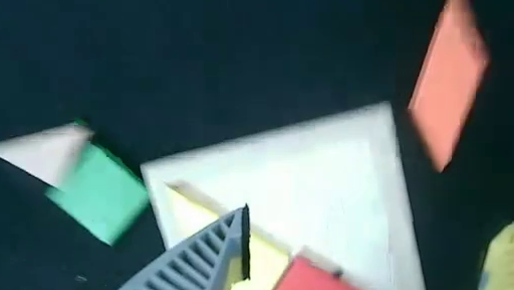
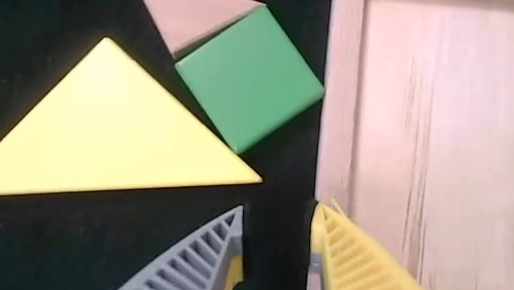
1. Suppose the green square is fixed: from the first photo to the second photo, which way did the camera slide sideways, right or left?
left
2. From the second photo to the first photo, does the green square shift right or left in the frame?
left
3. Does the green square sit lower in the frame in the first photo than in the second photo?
yes
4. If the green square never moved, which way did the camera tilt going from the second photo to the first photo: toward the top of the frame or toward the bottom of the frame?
toward the top of the frame
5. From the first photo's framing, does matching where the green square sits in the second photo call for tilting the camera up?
no
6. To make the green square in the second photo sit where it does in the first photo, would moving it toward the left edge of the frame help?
yes
